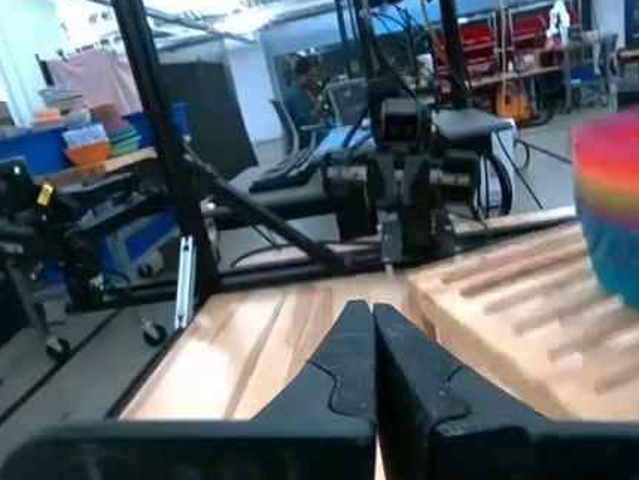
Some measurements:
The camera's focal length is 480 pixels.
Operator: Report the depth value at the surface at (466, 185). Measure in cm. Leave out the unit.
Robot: 59.7
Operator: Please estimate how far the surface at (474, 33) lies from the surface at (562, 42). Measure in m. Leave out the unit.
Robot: 0.968
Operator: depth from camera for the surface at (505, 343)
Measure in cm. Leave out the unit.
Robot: 25.0
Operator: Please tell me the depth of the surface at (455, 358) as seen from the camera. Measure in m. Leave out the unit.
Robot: 0.076
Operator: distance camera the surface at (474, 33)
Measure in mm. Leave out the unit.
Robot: 5494
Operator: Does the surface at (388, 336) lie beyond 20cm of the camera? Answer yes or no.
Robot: No.
